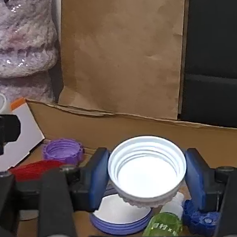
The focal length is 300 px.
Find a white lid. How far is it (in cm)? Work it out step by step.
Location: (146, 174)
Opposite edges: (108, 159), (182, 182)
Apparent size = √((182 - 108)² + (182 - 159)²) = 77 px
Physical size ≈ 3.4 cm
Depth = focal length · physical size / apparent size = 300 · 3.4 / 77 = 13.2 cm
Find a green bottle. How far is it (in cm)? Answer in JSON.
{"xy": [167, 224], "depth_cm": 24.5}
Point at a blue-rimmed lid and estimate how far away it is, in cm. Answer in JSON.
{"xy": [120, 219], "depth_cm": 27.2}
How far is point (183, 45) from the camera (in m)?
0.396
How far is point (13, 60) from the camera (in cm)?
40.9
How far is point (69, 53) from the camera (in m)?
0.456
